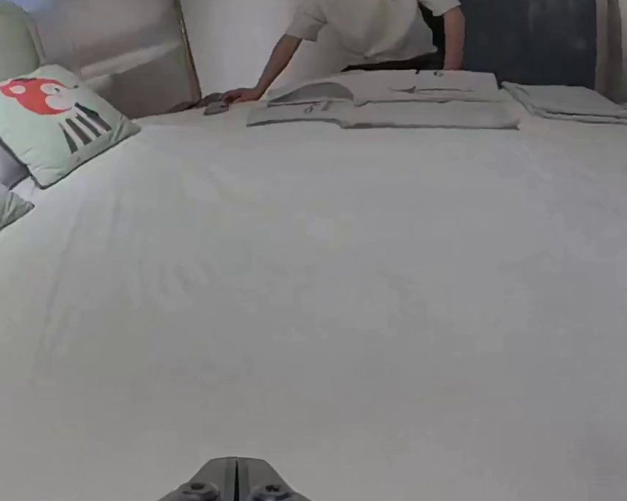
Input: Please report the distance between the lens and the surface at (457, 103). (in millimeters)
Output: about 927 mm
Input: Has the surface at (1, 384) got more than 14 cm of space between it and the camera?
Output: yep
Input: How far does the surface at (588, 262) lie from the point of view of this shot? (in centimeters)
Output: about 40.5 cm
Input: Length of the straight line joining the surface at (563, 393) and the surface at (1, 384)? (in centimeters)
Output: about 52.1 cm
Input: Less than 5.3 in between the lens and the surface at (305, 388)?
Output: nope
